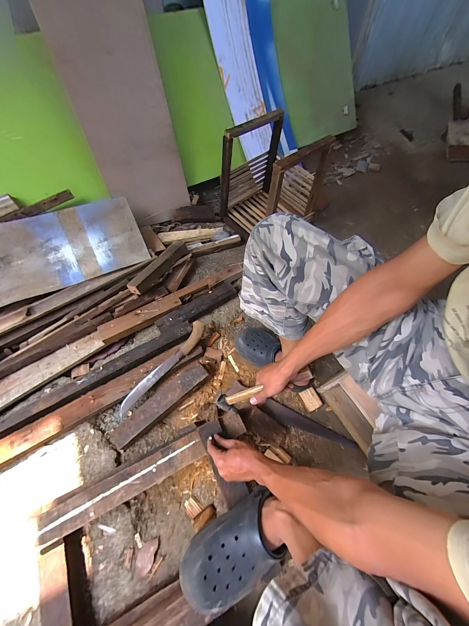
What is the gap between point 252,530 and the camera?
438 millimetres

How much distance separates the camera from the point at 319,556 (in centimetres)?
30.8

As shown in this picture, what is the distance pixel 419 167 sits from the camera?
1391mm

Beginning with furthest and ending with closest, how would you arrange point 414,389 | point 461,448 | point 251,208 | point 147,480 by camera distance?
1. point 251,208
2. point 147,480
3. point 414,389
4. point 461,448

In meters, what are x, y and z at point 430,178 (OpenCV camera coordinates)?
(1.122, -0.769, 1.330)

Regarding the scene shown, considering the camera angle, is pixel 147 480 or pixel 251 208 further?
pixel 251 208

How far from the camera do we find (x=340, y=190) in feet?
4.125

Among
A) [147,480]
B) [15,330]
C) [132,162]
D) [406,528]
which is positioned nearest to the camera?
[406,528]

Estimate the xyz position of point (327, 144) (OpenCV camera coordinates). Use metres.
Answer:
(0.309, -0.560, 0.774)

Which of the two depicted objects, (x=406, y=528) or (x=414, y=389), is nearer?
(x=406, y=528)

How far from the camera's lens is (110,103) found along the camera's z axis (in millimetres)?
914

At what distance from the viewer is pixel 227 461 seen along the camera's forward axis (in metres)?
0.486

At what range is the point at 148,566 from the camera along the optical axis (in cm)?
56.9

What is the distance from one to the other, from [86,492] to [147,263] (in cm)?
71.1

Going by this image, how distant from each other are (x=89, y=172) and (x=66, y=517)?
138.2cm

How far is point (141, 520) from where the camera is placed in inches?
24.14

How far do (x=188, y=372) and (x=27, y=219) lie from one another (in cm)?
78.8

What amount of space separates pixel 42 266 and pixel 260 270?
81.6 cm

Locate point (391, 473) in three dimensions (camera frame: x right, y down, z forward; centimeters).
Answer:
(22.3, 22.8, 33.0)

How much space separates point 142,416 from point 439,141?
7.644ft

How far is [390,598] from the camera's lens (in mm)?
237

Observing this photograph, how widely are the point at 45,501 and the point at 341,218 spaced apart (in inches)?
60.75

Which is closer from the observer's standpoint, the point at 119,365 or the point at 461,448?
the point at 461,448
